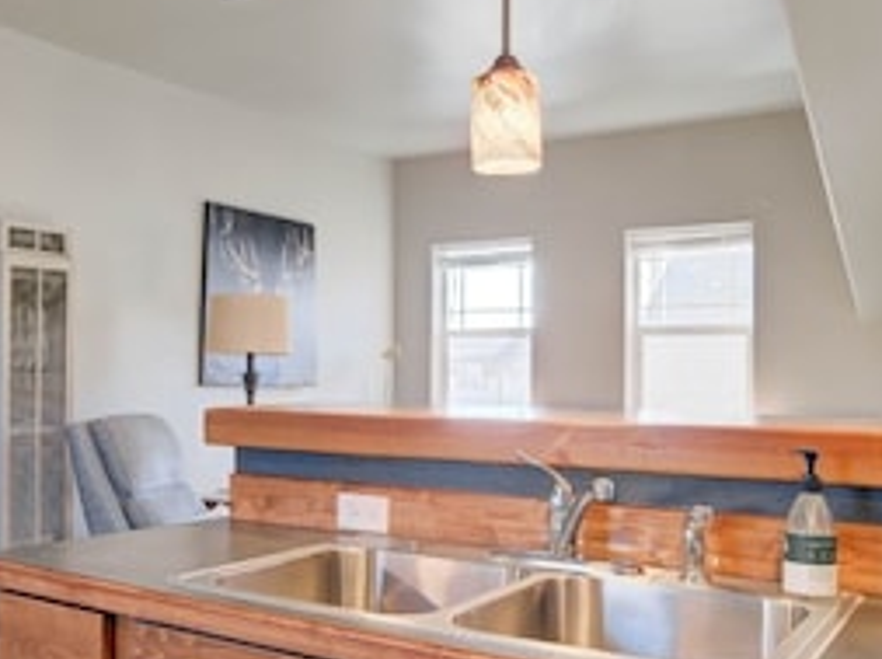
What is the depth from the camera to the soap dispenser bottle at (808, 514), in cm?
142.2
